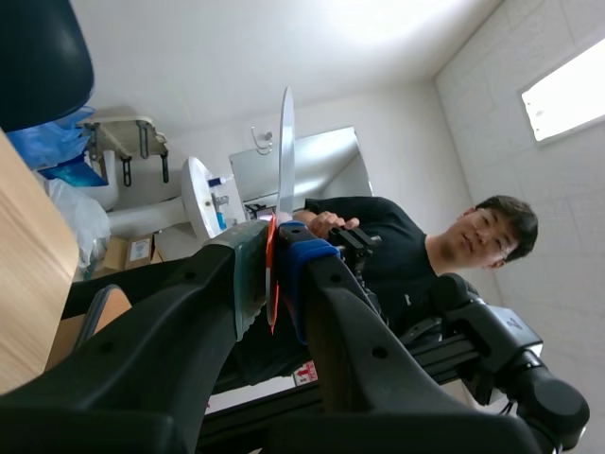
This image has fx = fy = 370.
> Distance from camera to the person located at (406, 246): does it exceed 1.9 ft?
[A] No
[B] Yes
B
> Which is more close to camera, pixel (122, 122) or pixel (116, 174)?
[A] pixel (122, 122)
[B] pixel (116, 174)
A
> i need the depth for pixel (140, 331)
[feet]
0.2 ft
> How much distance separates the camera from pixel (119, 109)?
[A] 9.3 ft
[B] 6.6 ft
B
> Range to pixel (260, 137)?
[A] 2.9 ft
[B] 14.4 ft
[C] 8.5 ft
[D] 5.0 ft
C
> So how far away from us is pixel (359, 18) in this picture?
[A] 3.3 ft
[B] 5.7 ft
B
